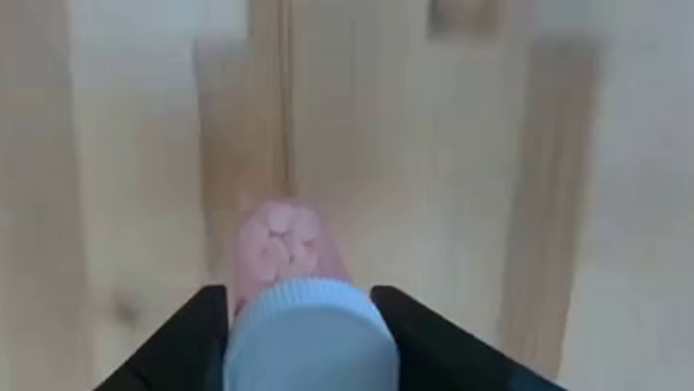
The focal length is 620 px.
Report the point-to-point distance between the spot at column 386, row 319 and the small pinkish medicine bottle @ column 278, row 238. (in centimetres)
Answer: 4.1 cm
How far into the scene is the small pinkish medicine bottle @ column 278, row 238, counting from the camera in centimetres?
Answer: 12.7 cm
Distance, the spot at column 236, row 108 to the spot at column 507, row 169 in centimetres?
Answer: 7.1 cm
